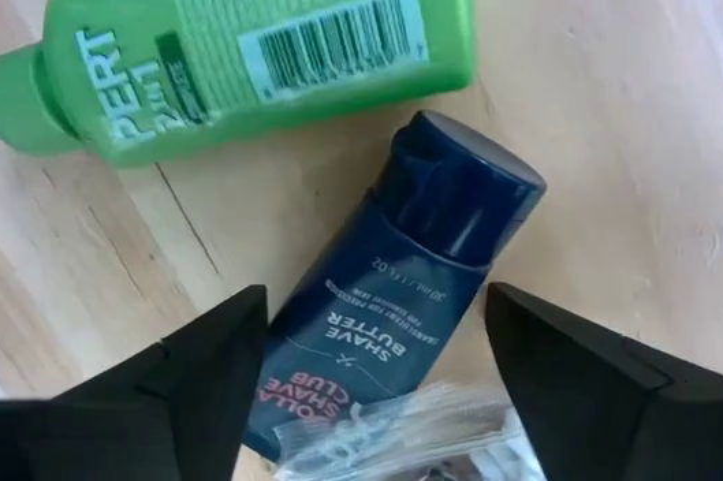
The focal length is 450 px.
Question: Suppose the short dark blue tube was accidentally set down in the small green bottle at pixel (238, 63)'s spot. To return it, should it go right or left in this view?
Answer: right

Question: If the small green bottle at pixel (238, 63) stays put and the short dark blue tube is nudged so they separate, which way is the short dark blue tube nudged, right or left, as the camera sees it?
Answer: right

